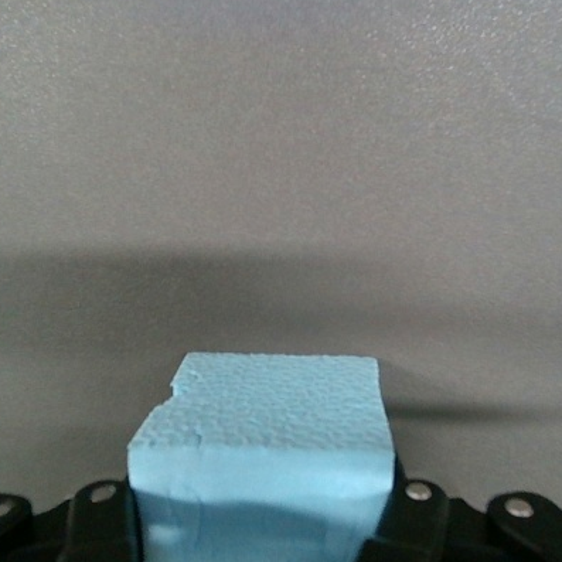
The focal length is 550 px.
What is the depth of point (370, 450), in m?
0.11
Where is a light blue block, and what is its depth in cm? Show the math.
Pixel: (262, 467)
Opposite edges: (129, 474), (392, 474)
Size in the image = 392 − 129 = 263 px
Actual size ≈ 5.4 cm
Depth = focal length × actual size ÷ size in the image = 550 × 5.4 ÷ 263 = 11.3 cm
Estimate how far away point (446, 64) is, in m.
0.15
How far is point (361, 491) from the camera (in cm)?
11.2
